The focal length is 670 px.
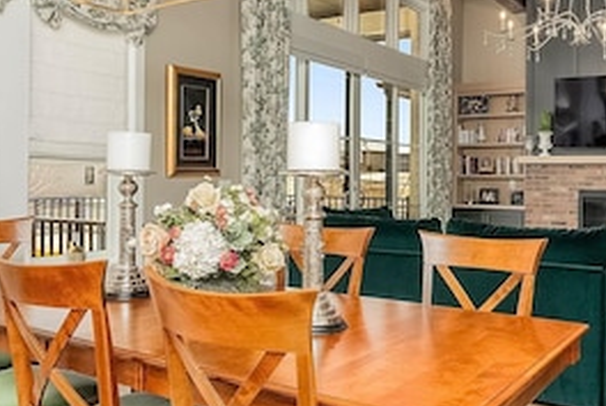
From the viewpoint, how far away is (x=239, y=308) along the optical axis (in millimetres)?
1274

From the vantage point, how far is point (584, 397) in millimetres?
3334

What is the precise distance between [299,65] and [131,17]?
5.66 feet

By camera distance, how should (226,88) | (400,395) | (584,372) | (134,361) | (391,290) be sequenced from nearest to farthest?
(400,395) < (134,361) < (584,372) < (391,290) < (226,88)

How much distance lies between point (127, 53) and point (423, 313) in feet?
9.67

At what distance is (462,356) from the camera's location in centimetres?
168

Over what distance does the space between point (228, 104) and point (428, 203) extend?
3.38 m

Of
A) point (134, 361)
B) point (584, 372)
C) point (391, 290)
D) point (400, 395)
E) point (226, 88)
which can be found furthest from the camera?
point (226, 88)

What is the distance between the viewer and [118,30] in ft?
14.0

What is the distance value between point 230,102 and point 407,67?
292 centimetres

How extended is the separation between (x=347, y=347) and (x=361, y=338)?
4.2 inches

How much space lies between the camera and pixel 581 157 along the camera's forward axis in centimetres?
712

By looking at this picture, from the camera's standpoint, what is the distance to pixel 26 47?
3.84 meters

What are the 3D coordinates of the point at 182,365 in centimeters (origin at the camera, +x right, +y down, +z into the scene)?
(-25, 34, 144)

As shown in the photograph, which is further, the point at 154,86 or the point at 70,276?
the point at 154,86

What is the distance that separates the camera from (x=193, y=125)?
464 centimetres

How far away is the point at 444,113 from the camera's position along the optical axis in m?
7.75

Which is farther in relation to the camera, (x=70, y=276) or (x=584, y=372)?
(x=584, y=372)

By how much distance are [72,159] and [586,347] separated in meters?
3.09

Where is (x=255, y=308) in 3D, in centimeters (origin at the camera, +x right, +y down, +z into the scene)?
(-8, 19, 126)

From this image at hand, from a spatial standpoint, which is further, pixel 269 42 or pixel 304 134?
pixel 269 42

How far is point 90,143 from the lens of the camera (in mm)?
4209

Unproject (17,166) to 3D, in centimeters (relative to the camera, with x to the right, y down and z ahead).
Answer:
(-157, -21, 384)
